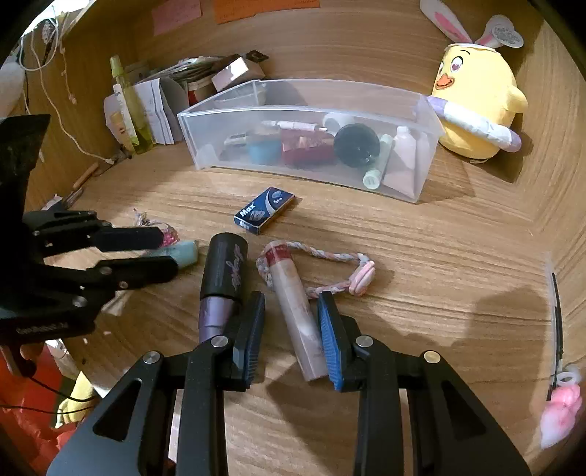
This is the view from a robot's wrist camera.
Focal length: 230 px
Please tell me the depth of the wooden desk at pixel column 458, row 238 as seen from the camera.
approx. 149 mm
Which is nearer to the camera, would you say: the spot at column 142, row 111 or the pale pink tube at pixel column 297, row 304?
the pale pink tube at pixel column 297, row 304
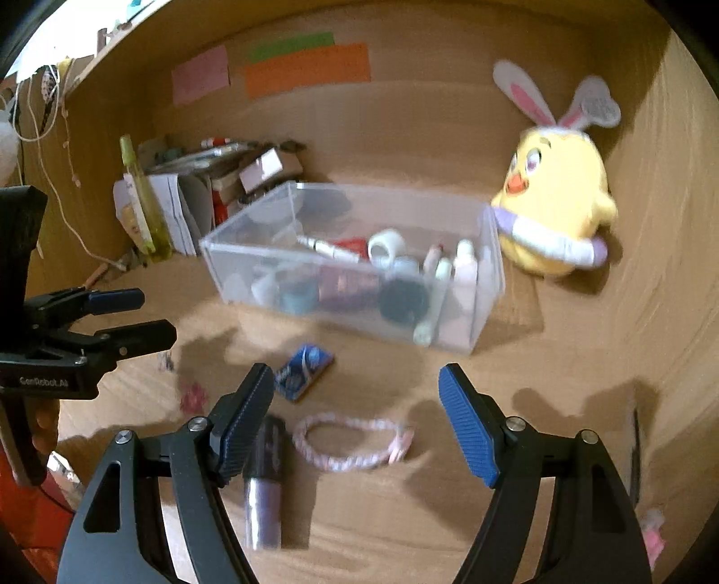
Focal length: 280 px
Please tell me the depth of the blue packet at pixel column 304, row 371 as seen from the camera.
approx. 203 mm
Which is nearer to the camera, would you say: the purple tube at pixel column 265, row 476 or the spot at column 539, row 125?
the purple tube at pixel column 265, row 476
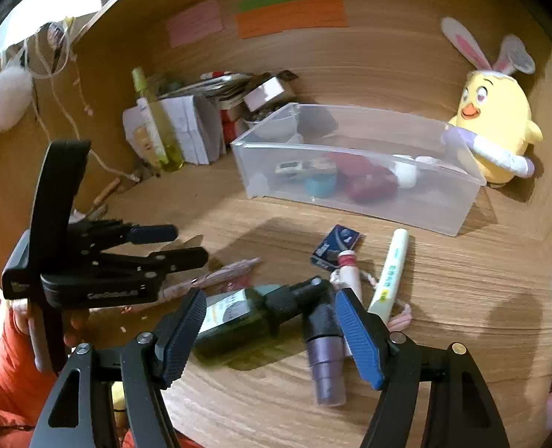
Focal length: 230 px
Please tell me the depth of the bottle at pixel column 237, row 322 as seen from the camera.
approx. 121 mm
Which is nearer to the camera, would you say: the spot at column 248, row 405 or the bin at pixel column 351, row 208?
the spot at column 248, row 405
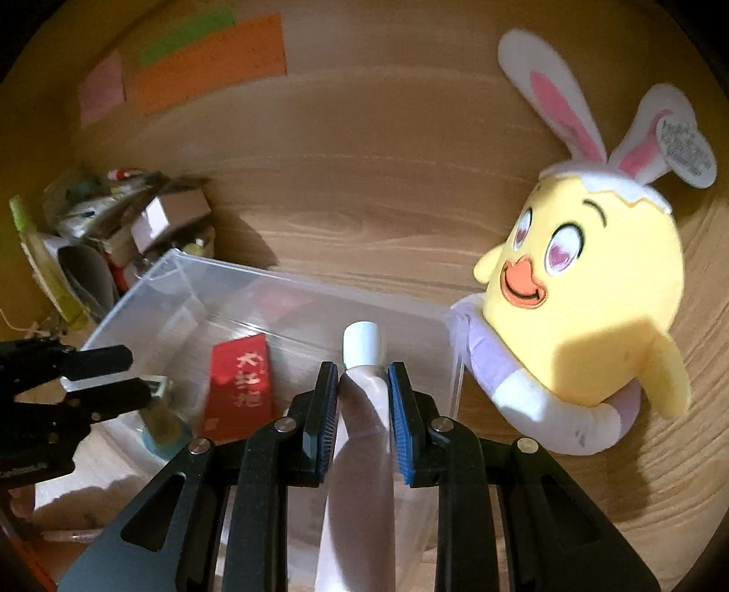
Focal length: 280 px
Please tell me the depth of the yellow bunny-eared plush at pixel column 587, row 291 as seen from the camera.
approx. 103 mm
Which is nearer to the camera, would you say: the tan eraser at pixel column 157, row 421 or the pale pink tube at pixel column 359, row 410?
the pale pink tube
